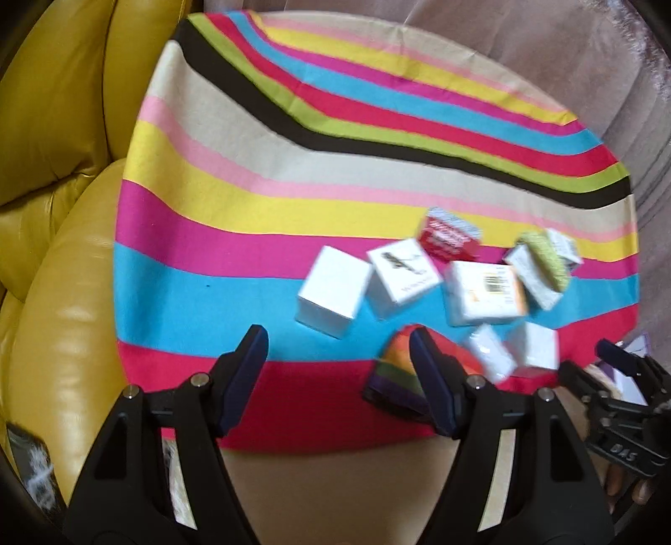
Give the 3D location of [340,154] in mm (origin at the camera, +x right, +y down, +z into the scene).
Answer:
(2, -130, 290)

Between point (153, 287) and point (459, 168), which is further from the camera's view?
point (459, 168)

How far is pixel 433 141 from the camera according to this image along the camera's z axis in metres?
0.356

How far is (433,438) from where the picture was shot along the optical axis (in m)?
0.145

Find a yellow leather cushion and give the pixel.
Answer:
(55, 209)

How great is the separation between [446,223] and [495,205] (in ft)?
0.483

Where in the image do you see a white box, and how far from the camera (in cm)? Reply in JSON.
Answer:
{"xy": [331, 291], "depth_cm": 14.7}

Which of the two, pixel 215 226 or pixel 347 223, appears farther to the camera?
pixel 347 223

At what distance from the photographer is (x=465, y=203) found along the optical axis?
0.283 m

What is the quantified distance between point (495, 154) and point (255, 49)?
43.9 cm

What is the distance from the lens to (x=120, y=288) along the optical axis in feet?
0.411

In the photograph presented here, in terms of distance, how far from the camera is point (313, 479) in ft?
0.401

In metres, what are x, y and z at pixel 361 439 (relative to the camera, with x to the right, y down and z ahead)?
(0.014, 0.115, 0.141)

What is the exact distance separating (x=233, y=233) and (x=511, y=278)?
24.6 cm

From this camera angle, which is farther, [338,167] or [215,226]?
[338,167]

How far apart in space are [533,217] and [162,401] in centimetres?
44.2

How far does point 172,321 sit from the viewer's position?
0.511 ft

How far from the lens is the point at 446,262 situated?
225 millimetres

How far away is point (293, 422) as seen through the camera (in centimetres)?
14.2

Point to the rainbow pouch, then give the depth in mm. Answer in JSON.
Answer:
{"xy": [399, 372], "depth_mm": 144}
